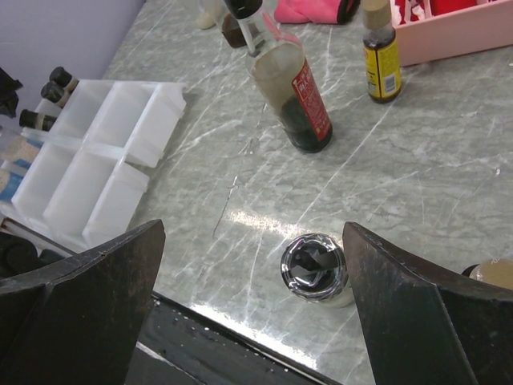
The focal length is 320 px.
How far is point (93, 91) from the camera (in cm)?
67.1
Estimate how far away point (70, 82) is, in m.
0.67
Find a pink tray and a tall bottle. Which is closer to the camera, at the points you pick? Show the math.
Pink tray: at (482, 27), depth: about 38.0 cm
Tall bottle: at (276, 64), depth: about 32.2 cm
Depths: 32.2 < 38.0
Answer: tall bottle
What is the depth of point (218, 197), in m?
0.51
